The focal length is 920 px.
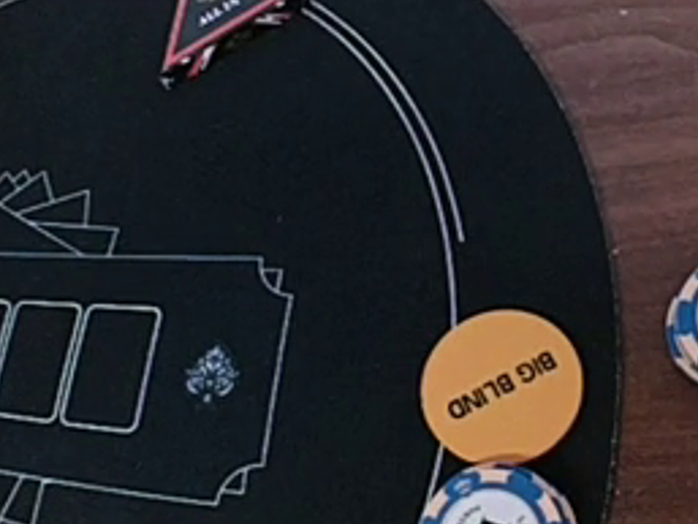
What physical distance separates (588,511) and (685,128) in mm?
133

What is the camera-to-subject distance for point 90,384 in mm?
321

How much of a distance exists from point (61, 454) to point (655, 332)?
0.672ft

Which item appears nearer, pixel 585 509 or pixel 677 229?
pixel 585 509

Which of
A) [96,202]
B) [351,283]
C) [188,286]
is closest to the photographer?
[351,283]

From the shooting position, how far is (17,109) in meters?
0.40

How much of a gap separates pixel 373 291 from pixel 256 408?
0.05 meters

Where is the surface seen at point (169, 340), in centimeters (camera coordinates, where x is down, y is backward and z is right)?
(2.8, -31.8, -6.3)

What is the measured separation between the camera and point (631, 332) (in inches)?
10.59

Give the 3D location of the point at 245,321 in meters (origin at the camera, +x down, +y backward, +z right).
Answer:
(0.020, -0.312, -0.035)

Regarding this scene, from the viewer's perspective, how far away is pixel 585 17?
0.33 meters

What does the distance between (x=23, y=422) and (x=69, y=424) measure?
22 millimetres

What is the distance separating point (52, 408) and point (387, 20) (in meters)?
0.19

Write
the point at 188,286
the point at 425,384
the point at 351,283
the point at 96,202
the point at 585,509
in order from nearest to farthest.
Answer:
the point at 585,509 → the point at 425,384 → the point at 351,283 → the point at 188,286 → the point at 96,202

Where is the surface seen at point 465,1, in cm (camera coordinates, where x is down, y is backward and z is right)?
(-10.1, -34.5, 4.4)

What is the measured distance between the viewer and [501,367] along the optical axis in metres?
0.27

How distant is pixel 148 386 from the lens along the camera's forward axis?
0.31 meters

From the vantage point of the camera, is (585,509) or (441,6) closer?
(585,509)

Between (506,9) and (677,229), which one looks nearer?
(677,229)

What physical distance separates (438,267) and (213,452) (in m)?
0.10

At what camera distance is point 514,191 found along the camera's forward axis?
11.85 inches

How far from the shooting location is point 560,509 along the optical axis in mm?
241

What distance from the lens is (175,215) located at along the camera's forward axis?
342 millimetres
